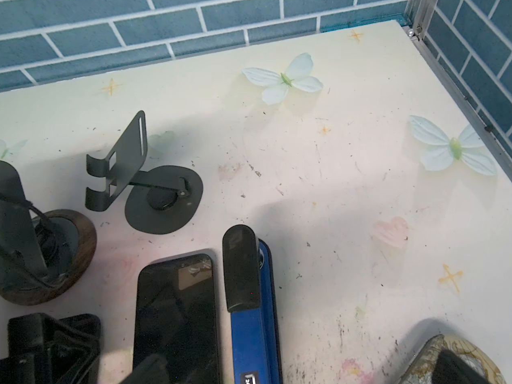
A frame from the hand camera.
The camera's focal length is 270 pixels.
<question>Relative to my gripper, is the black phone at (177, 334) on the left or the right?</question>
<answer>Going by the photo, left.</answer>
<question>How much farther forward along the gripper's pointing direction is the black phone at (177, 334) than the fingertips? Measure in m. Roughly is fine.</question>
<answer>0.11 meters.</answer>
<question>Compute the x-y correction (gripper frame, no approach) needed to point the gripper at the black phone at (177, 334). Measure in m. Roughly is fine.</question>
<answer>The gripper should go 0.10 meters left and 0.11 meters down.</answer>
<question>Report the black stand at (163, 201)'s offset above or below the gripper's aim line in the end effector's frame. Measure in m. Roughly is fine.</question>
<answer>The gripper should go 0.04 meters down.</answer>
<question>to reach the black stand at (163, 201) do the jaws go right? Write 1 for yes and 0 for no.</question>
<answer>0</answer>
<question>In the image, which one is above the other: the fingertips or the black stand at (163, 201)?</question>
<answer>In the image, the black stand at (163, 201) is above the fingertips.</answer>
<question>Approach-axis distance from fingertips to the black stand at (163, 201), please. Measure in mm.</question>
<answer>215 millimeters.</answer>
